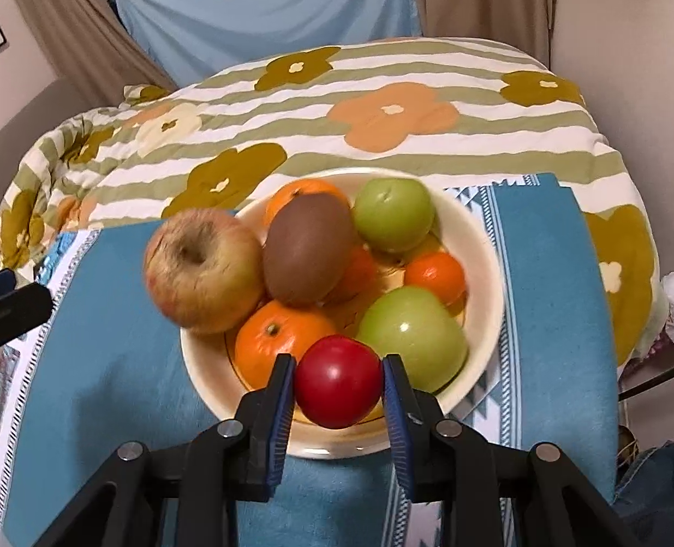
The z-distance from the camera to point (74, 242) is 0.370m.
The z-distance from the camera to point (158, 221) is 0.338m.
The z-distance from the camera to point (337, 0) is 1.032m.
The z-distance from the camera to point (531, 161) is 0.494m.
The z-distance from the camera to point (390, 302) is 0.157m.
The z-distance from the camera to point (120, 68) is 1.198m.
